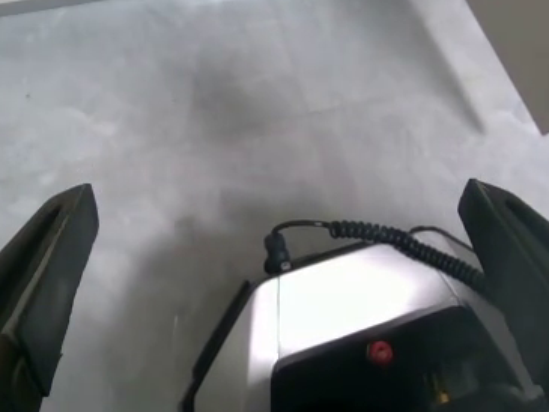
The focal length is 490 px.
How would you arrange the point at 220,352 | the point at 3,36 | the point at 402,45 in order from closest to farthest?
the point at 220,352 < the point at 3,36 < the point at 402,45

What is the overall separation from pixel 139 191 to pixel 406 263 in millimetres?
424

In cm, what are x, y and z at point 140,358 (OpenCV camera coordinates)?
(-20.9, 23.8, 74.0)

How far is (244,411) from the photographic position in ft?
1.71

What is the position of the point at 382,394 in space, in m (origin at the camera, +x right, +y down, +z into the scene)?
(0.123, 0.217, 0.560)

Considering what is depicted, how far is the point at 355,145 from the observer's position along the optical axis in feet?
2.84

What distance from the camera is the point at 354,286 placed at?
56.8cm

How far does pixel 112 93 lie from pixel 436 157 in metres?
0.57

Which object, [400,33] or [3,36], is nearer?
[3,36]

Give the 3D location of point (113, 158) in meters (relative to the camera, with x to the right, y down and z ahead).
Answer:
(-0.259, -0.075, 0.769)

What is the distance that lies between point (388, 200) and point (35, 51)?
636mm

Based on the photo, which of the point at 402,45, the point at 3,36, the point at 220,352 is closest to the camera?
the point at 220,352

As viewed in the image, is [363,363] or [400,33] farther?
[400,33]

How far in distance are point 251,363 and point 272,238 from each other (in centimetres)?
15.4

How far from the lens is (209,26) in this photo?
83.7cm

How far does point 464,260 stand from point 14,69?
0.72m

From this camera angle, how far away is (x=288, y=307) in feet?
1.80

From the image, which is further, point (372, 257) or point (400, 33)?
point (400, 33)

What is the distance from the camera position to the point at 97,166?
2.503 ft

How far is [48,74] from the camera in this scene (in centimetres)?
76.5

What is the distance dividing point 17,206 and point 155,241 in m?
0.22

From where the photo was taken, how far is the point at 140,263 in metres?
0.75

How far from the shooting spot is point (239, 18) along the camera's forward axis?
0.85 metres
